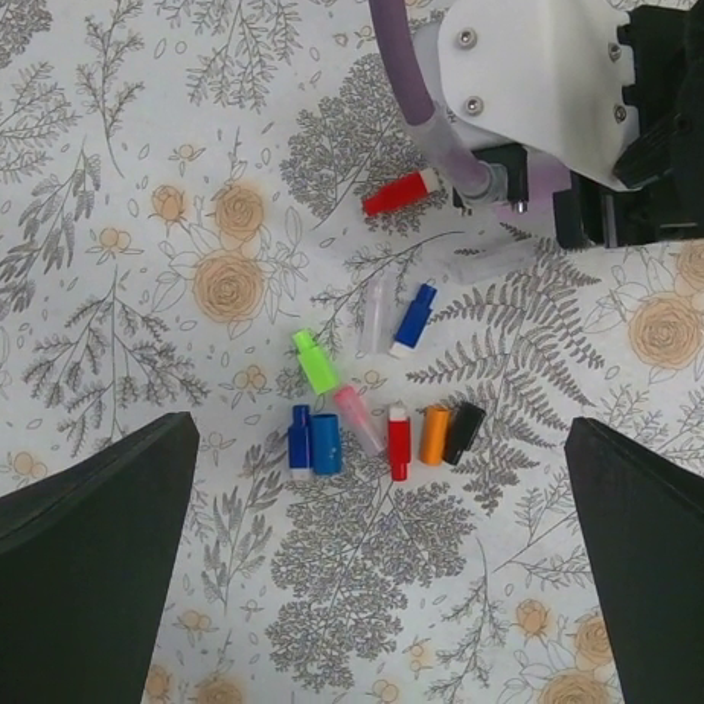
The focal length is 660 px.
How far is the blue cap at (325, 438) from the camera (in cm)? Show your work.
True span ~ 3.2 cm
Edges: (324, 414), (328, 474)
Span in the image = sqrt((328 - 324)**2 + (474 - 414)**2) = 60 px
Depth = focal length * true span / span in the image = 660 * 3.2 / 60 = 35.2 cm
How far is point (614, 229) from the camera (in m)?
0.229
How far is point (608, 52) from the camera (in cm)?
21.3
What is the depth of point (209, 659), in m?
0.375
